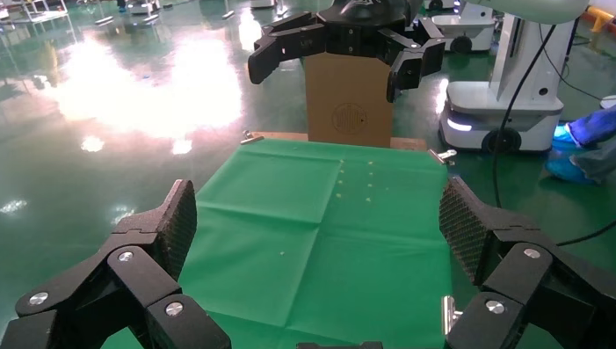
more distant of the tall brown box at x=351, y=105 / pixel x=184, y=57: Pixel x=184, y=57
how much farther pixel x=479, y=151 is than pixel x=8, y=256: 0.61 meters
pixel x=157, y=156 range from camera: 2.55 meters
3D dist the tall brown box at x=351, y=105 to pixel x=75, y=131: 2.19 meters
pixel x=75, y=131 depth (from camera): 2.81 meters
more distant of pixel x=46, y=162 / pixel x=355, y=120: Pixel x=46, y=162
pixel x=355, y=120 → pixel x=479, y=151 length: 0.97 meters
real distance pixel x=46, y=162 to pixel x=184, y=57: 2.02 meters
